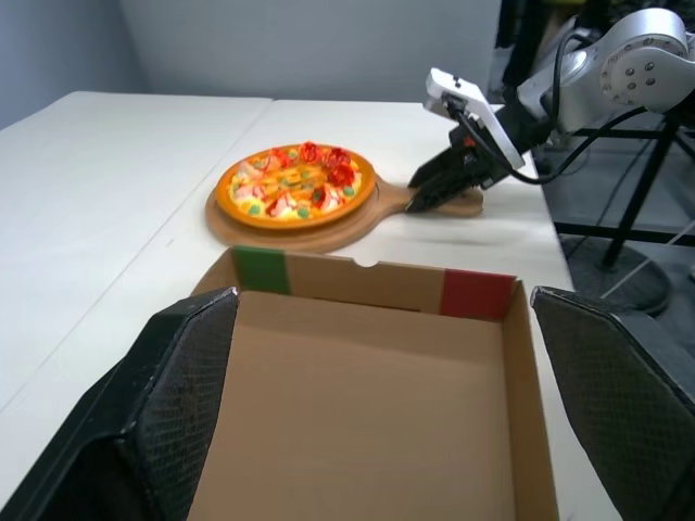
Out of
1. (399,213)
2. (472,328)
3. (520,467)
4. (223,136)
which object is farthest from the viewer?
(223,136)

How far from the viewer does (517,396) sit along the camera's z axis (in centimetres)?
25.5

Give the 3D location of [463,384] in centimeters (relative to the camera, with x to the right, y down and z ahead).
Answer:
(7.5, 8.2, 27.9)

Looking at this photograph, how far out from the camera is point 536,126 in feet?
1.201

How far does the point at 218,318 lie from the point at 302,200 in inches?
13.29

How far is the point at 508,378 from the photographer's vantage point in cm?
27.5

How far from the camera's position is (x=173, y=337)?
0.069 metres

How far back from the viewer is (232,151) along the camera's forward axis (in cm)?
57.5

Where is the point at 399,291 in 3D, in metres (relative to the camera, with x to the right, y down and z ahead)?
(0.037, 0.023, 0.315)

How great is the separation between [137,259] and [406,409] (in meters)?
0.292

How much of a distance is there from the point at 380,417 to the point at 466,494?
6.3 cm

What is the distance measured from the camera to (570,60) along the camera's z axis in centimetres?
34.3

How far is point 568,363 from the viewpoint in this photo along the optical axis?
0.283 feet

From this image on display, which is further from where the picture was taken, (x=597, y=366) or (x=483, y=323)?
(x=483, y=323)

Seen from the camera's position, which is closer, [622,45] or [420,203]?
[622,45]

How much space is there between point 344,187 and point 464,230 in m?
0.124

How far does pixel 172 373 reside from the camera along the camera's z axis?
0.065m

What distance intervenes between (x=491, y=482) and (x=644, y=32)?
311 mm

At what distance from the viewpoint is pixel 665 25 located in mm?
289

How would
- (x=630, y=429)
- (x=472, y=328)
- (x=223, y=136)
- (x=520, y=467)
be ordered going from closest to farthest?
(x=630, y=429)
(x=520, y=467)
(x=472, y=328)
(x=223, y=136)

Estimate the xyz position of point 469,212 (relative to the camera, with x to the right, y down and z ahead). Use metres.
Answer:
(0.120, -0.048, 0.423)

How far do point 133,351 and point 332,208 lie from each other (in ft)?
1.124

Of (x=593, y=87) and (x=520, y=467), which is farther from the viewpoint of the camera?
(x=593, y=87)
